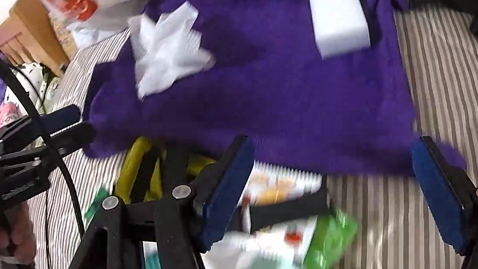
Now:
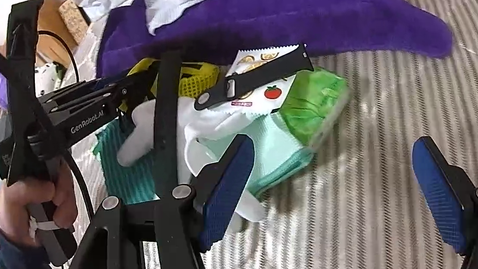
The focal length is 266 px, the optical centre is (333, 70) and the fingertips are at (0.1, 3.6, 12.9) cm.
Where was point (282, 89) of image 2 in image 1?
[303, 237]
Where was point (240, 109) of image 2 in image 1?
[258, 250]
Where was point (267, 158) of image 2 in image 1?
out of view
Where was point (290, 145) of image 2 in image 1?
out of view
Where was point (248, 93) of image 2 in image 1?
[266, 228]
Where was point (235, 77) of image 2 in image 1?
[251, 204]
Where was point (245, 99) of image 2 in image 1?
[263, 236]
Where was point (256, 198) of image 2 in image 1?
out of view
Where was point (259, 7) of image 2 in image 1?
[261, 99]
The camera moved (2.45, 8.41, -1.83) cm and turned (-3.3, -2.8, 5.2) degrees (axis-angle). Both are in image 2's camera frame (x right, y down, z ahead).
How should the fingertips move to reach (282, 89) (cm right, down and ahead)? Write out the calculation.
In image 1: (303, 237)
Lens distortion: too large to triangulate
Depth by eye ~ 16.8 cm
Right of the camera = (x - centre x) * depth / focal length = (282 - 333) * 16.8 / 266 = -3.2 cm
Down from the camera = (y - centre y) * depth / focal length = (89 - 70) * 16.8 / 266 = 1.2 cm
From the fingertips = (right, down, depth) - fingertips = (-3.2, 1.2, 16.8) - (0.1, 3.6, 12.9) = (-3.3, -2.4, 3.9) cm
Between the fingers? no
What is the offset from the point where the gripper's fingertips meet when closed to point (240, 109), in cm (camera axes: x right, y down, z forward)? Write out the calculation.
In image 1: (258, 250)
Lens distortion: too large to triangulate
Depth by eye ~ 16.5 cm
Right of the camera ~ -6.1 cm
Down from the camera ~ 2.6 cm
From the fingertips = (right, down, depth) - fingertips = (-6.1, 2.6, 16.5) - (0.1, 3.6, 12.9) = (-6.2, -1.0, 3.6) cm
Between the fingers? no
